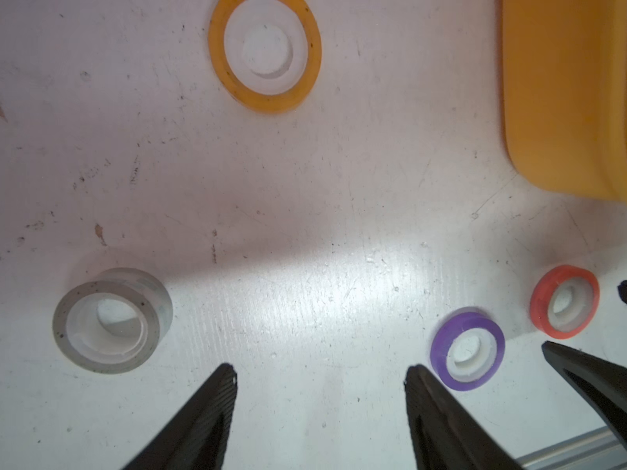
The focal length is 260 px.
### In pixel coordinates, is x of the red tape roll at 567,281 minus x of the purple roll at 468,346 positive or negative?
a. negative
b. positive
b.

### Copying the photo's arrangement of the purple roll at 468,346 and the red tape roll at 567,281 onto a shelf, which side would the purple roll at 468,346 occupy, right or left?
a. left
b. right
a.

